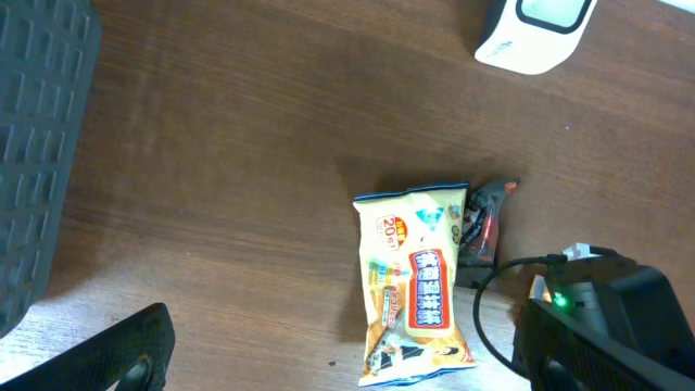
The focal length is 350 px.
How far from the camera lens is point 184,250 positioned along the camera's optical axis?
0.379m

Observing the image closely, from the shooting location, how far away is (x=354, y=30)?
1.271ft

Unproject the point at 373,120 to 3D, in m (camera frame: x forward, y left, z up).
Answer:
(0.397, -0.027, 0.086)

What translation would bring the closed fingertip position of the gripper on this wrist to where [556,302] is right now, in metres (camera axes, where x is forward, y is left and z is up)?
(0.151, -0.147, -0.041)

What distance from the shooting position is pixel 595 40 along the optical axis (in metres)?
0.427

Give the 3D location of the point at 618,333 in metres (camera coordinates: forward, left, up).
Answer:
(0.213, -0.165, -0.084)

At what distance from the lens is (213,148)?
376 mm

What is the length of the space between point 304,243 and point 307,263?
0.90 inches

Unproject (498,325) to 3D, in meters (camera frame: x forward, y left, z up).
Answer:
(0.438, -0.188, -0.161)

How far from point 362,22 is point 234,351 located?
0.394 metres

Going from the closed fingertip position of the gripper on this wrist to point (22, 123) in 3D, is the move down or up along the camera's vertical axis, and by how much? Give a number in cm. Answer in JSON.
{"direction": "up", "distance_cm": 8.9}

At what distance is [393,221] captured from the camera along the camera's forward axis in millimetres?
375

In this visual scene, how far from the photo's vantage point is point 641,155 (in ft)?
1.469

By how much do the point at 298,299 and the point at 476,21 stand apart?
380 mm

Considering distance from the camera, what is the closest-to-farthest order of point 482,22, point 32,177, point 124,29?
point 32,177, point 124,29, point 482,22

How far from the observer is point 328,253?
1.316 feet

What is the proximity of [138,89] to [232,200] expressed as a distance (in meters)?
0.149

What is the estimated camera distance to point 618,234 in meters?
0.451

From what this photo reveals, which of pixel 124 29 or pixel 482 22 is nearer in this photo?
pixel 124 29

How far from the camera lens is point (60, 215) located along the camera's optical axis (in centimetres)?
35.8

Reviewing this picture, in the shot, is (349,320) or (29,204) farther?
(349,320)

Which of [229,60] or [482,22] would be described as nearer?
[229,60]

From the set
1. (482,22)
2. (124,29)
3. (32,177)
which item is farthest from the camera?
(482,22)

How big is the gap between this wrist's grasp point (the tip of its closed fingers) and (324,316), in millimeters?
329

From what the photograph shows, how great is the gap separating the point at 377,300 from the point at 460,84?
10.39 inches

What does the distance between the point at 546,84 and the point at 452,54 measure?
0.408 ft

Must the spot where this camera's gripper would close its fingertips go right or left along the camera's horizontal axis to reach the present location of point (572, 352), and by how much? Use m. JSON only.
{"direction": "right", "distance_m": 0.048}
